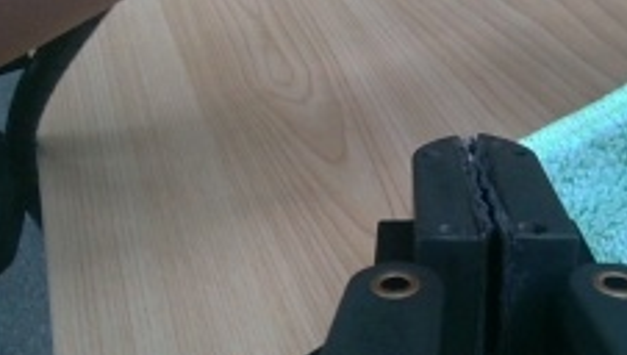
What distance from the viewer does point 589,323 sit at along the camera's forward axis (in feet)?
0.205

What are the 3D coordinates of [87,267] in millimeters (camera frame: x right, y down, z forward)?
(-70, 28, 206)

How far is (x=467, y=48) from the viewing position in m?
0.233

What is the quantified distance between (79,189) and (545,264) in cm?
19.3

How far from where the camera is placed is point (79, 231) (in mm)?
217

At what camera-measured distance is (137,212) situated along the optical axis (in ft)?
0.710

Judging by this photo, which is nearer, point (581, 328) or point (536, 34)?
point (581, 328)

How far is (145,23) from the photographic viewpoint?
0.299 meters

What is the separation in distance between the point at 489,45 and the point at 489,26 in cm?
1.3

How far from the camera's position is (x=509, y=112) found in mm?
205

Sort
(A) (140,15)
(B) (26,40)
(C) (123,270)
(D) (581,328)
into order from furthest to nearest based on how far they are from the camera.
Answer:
1. (A) (140,15)
2. (C) (123,270)
3. (B) (26,40)
4. (D) (581,328)

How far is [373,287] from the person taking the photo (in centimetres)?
7.2

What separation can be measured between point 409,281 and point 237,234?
0.132 m

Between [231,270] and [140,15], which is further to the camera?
[140,15]

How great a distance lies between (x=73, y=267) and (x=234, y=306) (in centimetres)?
5.9

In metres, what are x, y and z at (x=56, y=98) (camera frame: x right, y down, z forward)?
(-0.106, -0.034, 0.273)

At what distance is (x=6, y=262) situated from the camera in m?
0.257

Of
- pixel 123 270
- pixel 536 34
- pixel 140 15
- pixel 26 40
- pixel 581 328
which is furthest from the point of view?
pixel 140 15

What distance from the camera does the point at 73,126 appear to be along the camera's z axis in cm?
25.7

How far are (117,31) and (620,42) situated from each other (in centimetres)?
22.6

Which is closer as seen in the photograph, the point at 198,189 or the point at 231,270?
the point at 231,270

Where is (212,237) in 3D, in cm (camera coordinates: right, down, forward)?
(-3.1, 1.9, 20.1)
